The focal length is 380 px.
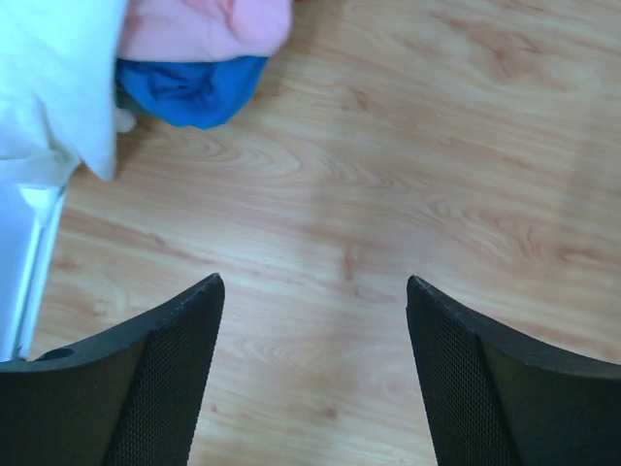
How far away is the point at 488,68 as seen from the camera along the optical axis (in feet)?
1.353

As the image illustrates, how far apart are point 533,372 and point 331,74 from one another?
0.401m

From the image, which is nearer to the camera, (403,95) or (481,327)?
(481,327)

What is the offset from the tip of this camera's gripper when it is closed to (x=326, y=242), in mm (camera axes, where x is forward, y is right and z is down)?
(270, 12, -13)

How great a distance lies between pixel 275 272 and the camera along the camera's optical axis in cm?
42.0

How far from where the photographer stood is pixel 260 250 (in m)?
0.419

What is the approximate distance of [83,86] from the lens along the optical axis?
0.293m

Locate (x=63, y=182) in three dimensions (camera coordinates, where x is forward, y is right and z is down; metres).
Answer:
(0.399, -0.270, -0.057)

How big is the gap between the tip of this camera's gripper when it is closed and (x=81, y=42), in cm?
26.1

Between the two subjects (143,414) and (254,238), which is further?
(254,238)

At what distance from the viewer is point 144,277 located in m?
0.418

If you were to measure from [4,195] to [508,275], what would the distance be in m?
0.563

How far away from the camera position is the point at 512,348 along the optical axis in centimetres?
8.0

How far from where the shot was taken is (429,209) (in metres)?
0.419

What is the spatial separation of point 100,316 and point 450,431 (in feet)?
1.395

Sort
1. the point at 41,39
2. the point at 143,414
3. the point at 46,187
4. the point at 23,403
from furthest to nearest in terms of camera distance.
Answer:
the point at 46,187, the point at 41,39, the point at 143,414, the point at 23,403

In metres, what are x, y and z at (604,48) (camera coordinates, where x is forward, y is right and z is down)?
(0.413, 0.316, -0.207)

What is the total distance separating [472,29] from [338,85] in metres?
0.160

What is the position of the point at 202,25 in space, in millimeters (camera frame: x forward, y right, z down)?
(282, -86, -158)

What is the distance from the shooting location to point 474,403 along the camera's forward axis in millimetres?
85

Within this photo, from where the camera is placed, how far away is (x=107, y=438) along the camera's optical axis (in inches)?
2.70

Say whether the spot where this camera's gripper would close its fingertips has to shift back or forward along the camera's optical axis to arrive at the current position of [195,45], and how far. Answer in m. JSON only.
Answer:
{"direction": "forward", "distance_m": 0.137}

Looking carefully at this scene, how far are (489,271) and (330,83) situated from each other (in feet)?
0.897

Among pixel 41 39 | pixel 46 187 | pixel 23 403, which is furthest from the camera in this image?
pixel 46 187

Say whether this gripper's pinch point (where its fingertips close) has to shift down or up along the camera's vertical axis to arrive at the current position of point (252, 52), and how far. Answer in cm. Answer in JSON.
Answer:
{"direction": "up", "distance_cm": 16.5}

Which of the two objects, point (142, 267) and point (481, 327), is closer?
point (481, 327)

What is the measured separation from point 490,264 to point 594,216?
5.11 inches
